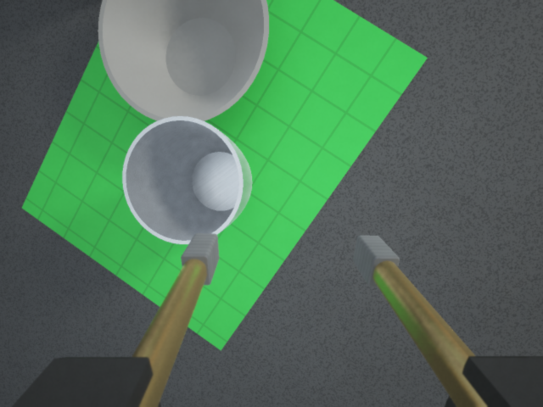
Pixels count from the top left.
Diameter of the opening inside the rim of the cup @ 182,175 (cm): 9.1 centimetres
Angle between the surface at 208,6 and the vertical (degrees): 43 degrees
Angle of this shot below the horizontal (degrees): 81 degrees
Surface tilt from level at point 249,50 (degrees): 48 degrees
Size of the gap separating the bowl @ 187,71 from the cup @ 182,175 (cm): 1.0 centimetres
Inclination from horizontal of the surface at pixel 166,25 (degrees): 47 degrees
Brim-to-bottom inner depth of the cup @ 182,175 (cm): 8.5 centimetres
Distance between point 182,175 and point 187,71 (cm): 11.8 centimetres
